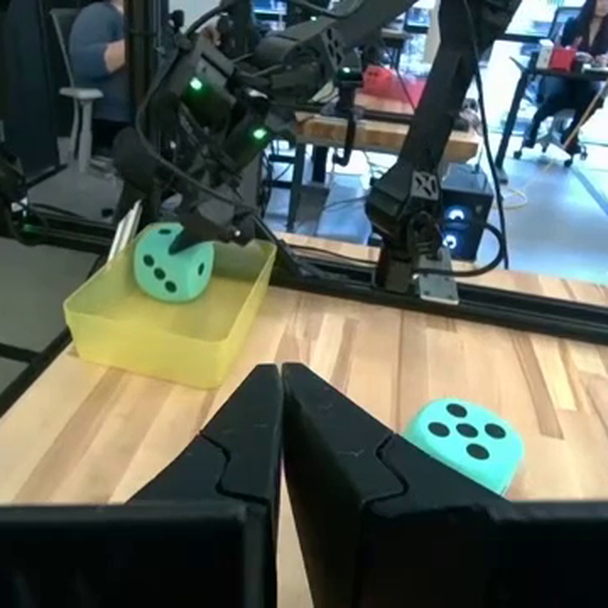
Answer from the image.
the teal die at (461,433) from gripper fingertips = 37.8 cm.
